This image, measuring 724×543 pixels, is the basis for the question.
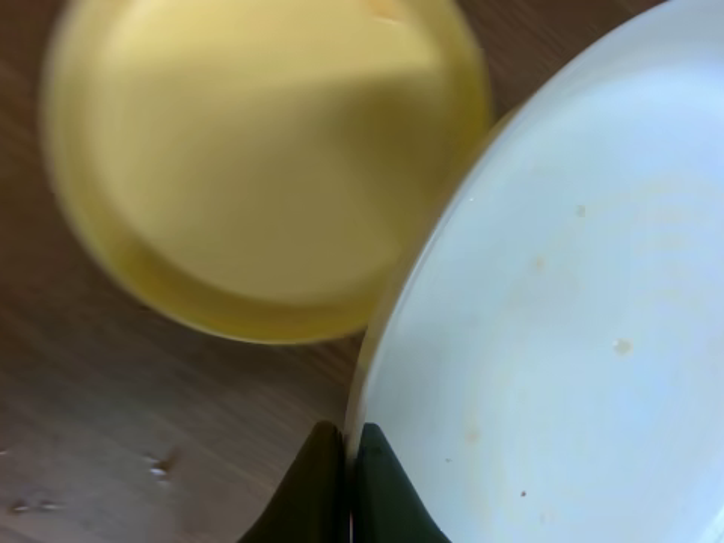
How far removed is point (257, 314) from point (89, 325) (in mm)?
76

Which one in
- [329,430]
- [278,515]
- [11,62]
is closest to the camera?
[278,515]

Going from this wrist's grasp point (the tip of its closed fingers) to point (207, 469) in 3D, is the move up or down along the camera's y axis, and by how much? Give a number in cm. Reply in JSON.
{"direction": "down", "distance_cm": 6.3}

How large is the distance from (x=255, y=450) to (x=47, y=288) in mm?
123

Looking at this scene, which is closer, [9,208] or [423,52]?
[9,208]

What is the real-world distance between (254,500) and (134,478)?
2.30 inches

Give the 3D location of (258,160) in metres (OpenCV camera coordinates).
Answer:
(-0.049, -0.052, 0.228)

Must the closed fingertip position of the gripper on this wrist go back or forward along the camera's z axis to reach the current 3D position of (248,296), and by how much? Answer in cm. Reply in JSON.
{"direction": "forward", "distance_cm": 13.6}

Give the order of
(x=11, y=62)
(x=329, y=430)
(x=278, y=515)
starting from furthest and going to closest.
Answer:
(x=11, y=62), (x=329, y=430), (x=278, y=515)

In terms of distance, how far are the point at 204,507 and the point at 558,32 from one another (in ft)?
0.989

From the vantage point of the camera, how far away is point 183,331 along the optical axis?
22.9cm

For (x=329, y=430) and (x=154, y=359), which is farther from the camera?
(x=154, y=359)

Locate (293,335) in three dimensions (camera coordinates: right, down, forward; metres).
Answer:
(-0.033, 0.030, 0.231)

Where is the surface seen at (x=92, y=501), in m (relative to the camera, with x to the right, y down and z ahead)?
(-0.128, 0.110, 0.227)

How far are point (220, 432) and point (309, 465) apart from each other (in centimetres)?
18.1

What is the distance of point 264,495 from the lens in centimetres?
24.4

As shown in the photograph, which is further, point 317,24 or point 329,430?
point 317,24

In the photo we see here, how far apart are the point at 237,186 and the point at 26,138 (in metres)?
0.092

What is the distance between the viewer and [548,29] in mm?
255

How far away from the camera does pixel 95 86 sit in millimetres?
207

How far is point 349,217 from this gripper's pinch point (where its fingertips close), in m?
0.156

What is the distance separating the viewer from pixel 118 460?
22.8 cm

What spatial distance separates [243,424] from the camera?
0.782ft

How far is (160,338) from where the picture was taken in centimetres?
22.7

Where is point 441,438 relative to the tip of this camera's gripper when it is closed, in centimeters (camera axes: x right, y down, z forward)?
(2.1, 0.1, 0.9)

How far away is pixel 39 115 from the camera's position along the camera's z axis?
0.208 metres

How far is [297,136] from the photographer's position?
0.758 ft
